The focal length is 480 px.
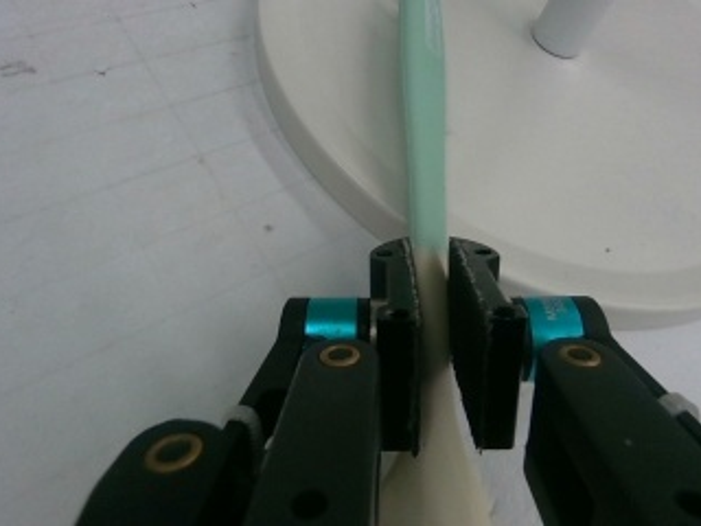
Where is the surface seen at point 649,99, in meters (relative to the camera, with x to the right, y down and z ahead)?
(0.108, -0.059, 0.163)

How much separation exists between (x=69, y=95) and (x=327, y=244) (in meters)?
0.08

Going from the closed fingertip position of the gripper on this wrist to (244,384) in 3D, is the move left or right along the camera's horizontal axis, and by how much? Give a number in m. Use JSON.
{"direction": "left", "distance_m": 0.040}

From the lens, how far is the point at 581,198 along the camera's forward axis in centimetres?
13.7

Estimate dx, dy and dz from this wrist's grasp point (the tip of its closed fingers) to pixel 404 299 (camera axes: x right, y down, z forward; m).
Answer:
(-0.007, 0.000, -0.033)

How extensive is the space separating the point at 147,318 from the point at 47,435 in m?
0.03

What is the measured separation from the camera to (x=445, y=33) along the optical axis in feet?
0.53

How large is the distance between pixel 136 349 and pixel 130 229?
31mm

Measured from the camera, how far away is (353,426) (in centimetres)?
5.6

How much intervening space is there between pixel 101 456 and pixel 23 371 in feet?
0.08

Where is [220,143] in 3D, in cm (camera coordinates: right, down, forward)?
(-3.6, -3.3, 13.6)

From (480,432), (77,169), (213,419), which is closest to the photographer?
(480,432)

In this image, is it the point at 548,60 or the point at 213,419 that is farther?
the point at 548,60

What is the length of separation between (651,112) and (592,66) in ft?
0.09

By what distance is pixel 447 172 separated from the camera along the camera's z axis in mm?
131

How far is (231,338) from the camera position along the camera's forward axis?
4.39 inches

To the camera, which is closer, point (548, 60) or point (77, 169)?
point (77, 169)

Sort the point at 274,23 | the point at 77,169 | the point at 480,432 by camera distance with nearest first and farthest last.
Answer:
the point at 480,432, the point at 77,169, the point at 274,23

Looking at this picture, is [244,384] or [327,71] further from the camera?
[327,71]

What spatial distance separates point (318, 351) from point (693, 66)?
0.651 feet

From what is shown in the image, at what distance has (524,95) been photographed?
153mm

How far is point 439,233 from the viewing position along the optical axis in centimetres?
10.3

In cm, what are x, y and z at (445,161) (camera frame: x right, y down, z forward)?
(2.6, -2.8, 12.9)

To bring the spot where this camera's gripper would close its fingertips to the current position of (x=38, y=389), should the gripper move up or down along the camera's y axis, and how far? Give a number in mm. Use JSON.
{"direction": "down", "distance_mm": 19}

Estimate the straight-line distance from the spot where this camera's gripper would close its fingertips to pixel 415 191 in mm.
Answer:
24

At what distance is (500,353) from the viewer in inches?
2.87

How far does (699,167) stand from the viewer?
152 millimetres
